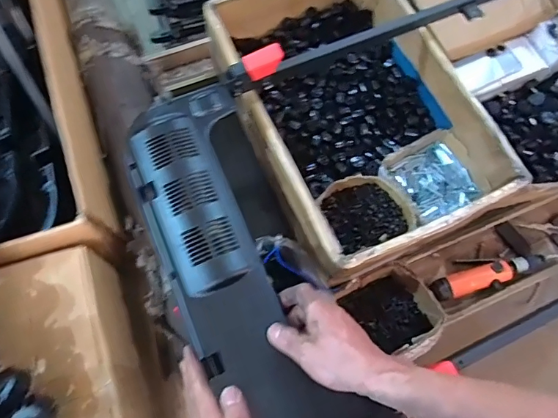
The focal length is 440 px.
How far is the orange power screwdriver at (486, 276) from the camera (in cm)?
81.0
